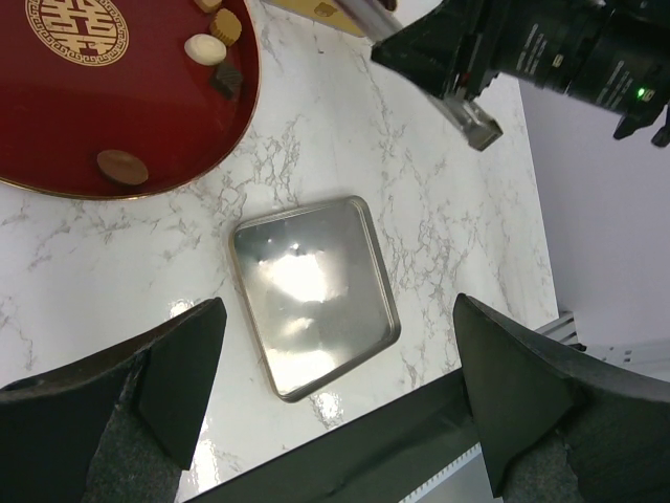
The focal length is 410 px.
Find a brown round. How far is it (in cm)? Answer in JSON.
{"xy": [117, 165], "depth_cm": 31.8}
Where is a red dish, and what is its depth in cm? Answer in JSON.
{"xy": [98, 75], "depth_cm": 33.2}
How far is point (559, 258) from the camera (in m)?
0.85
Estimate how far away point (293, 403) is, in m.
0.41
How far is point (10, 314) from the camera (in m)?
0.28
